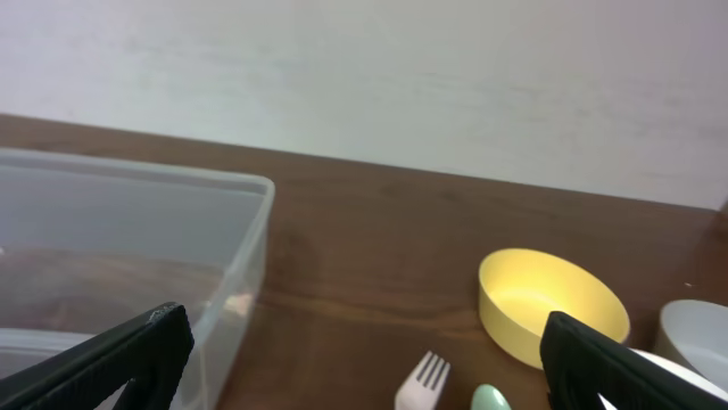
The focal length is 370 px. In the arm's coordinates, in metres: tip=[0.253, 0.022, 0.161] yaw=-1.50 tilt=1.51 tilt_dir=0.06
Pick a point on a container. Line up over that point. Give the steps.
Container: pixel (535, 284)
Where the gripper would land: below the image
Offset right in the image: about 0.186 m
Offset up in the image: about 0.223 m
Image right, in the arm's axes = (cos(yaw), sin(yaw)) = (cos(-1.50), sin(-1.50)) = (0.071, -0.997)
Image up, in the arm's axes = (-sin(yaw), cos(yaw)) = (0.997, 0.071)
Move = offset right * image right + offset up * image up = 0.186 * (0.071, -0.997) + 0.223 * (0.997, 0.071) = (0.236, -0.170) m
Target = tip + move = (0.253, 0.022) + (0.236, -0.170) = (0.489, -0.148) m
Length of the move = sqrt(0.236^2 + (-0.170)^2) = 0.291 m
Lined up to begin with (within 0.02 m)? 0.291 >= 0.02, so no
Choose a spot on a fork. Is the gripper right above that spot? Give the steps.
Fork: pixel (430, 369)
Where the gripper would land: below the image
Offset right in the image: about 0.064 m
Offset up in the image: about 0.126 m
Image right, in the arm's axes = (cos(yaw), sin(yaw)) = (cos(-1.50), sin(-1.50)) = (0.071, -0.997)
Image up, in the arm's axes = (-sin(yaw), cos(yaw)) = (0.997, 0.071)
Move = offset right * image right + offset up * image up = 0.064 * (0.071, -0.997) + 0.126 * (0.997, 0.071) = (0.130, -0.055) m
Target = tip + move = (0.253, 0.022) + (0.130, -0.055) = (0.383, -0.033) m
Length of the move = sqrt(0.130^2 + (-0.055)^2) = 0.141 m
Lined up (within 0.02 m)? 0.141 >= 0.02, so no
